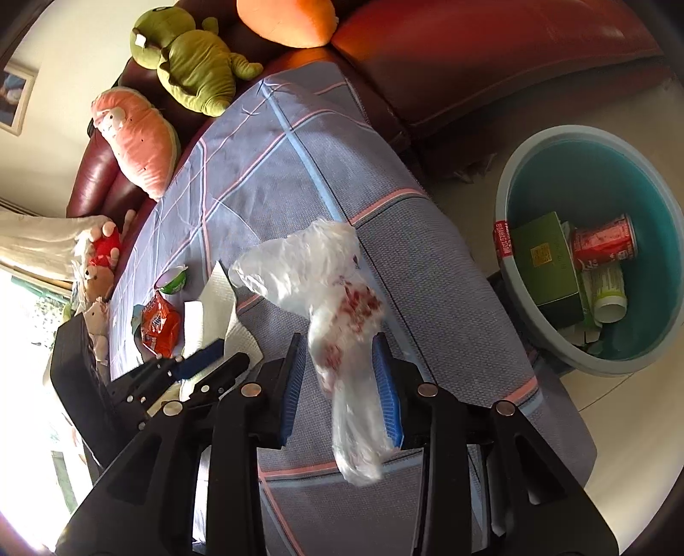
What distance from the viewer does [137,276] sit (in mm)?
485

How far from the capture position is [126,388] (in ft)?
0.503

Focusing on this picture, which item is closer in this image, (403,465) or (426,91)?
(403,465)

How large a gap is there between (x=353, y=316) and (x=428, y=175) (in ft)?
1.661

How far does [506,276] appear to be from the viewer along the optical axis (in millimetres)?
172

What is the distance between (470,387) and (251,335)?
0.172m

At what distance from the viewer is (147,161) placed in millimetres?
659

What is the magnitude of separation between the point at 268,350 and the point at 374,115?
1.177 feet

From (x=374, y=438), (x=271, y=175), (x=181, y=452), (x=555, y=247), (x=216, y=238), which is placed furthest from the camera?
(x=216, y=238)

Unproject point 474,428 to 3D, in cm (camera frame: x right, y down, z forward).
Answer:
(4.2, 4.6, 6.2)

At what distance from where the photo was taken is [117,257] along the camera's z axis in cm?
81.9

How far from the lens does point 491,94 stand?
31.3 centimetres

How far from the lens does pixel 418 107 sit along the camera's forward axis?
0.339 m

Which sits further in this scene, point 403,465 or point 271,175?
point 271,175

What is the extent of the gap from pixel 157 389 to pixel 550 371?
12.99 inches

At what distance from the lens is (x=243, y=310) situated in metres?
0.226

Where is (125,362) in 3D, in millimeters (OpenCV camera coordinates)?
(-498, 204, 439)

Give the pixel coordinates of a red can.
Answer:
(605, 244)
